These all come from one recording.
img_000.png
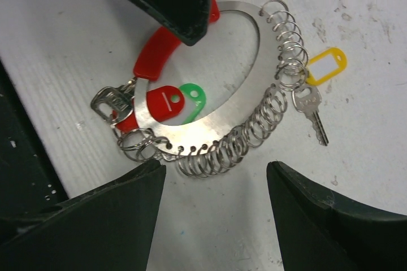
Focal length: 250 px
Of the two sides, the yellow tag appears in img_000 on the right.
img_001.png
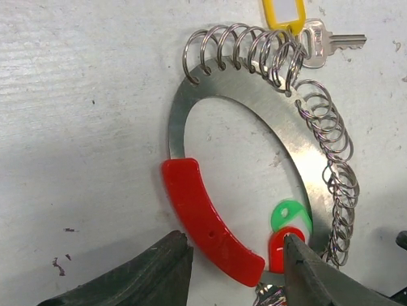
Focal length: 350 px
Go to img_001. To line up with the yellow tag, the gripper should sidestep right.
